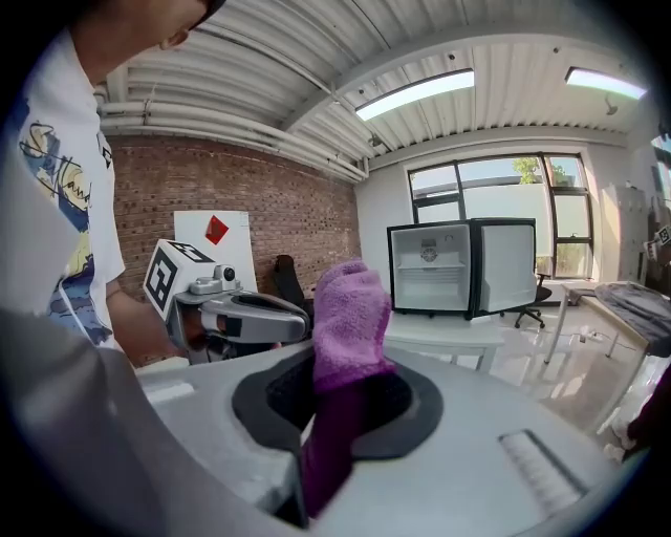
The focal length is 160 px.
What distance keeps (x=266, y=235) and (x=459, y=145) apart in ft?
9.911

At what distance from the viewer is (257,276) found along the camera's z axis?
161.9 cm

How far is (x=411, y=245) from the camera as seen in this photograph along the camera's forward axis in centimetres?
87.4

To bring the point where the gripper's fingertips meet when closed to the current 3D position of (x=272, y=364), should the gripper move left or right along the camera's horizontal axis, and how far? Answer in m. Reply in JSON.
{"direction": "left", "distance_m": 0.026}

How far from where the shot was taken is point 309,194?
7.088ft

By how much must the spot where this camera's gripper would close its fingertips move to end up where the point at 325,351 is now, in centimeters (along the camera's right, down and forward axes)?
(0.0, -0.8, -3.0)

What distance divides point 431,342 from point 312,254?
6.215 feet

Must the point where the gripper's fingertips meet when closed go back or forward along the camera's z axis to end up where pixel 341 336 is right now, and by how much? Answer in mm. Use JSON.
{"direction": "back", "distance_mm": 26}

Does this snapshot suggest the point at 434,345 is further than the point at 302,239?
No

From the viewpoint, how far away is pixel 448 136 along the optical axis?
1.737 m

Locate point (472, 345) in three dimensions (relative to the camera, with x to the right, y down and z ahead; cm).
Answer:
(51.2, 30.7, 46.4)

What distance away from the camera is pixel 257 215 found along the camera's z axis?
5.236 ft

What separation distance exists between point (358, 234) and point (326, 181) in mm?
1182

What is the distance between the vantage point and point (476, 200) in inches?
79.53

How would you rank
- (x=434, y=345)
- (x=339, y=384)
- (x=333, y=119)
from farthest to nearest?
(x=333, y=119) → (x=434, y=345) → (x=339, y=384)

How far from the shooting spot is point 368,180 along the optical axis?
2.855 m

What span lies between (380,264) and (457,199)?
1829 millimetres

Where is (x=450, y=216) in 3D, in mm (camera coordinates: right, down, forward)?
(1914, -847, 2338)

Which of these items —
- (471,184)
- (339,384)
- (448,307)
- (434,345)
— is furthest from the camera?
(471,184)

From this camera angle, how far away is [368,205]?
296.6cm

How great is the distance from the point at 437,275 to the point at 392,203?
2241mm

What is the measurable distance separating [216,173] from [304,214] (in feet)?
3.859

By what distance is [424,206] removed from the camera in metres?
2.569

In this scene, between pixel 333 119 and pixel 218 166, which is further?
pixel 333 119

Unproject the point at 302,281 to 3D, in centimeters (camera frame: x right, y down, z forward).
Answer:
(-48.8, 21.2, 208.3)

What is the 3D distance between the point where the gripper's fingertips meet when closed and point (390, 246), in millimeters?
702
